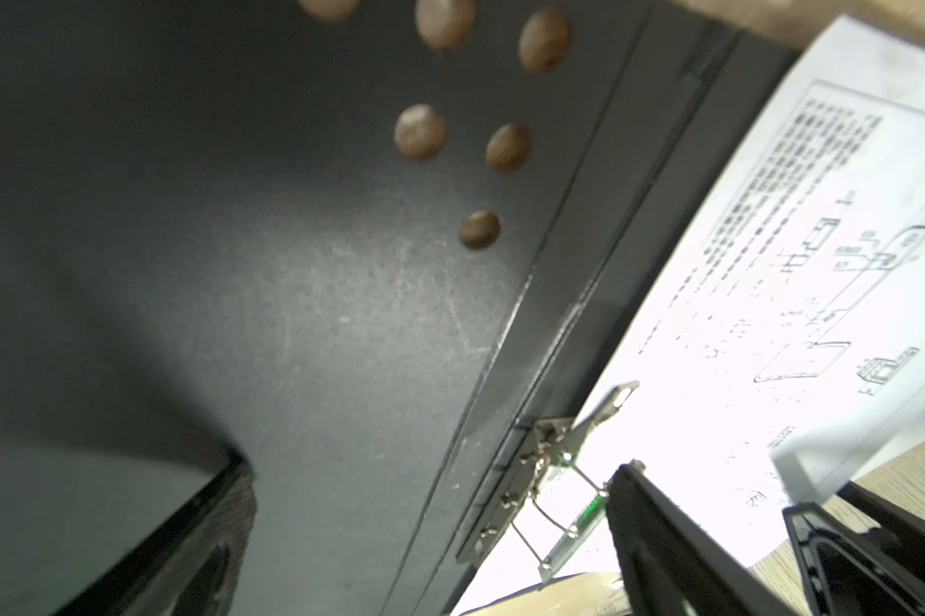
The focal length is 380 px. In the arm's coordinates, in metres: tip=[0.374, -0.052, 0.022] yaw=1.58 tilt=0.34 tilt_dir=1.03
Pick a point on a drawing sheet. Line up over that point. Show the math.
Drawing sheet: pixel (815, 334)
Spot straight below the gripper: (424, 442)
Gap right in the picture ≈ 0.138 m
Gap up in the picture ≈ 0.003 m
Picture right, in the arm's axes = (cos(yaw), sin(yaw)) = (cos(1.58), sin(1.58)) = (-0.009, 1.000)
Picture up, in the arm's axes = (-sin(yaw), cos(yaw)) = (-1.000, -0.009)
Move = gap right × picture right + gap up × picture up = 0.138 × (-0.009, 1.000) + 0.003 × (-1.000, -0.009) = (-0.004, 0.138) m
New position = tip + move = (0.374, -0.052) + (-0.004, 0.138) = (0.370, 0.086) m
Length of the move = √((-0.004)² + 0.138²) = 0.138 m
Lined up before moving (within 0.02 m)? 0.138 ≥ 0.02, so no
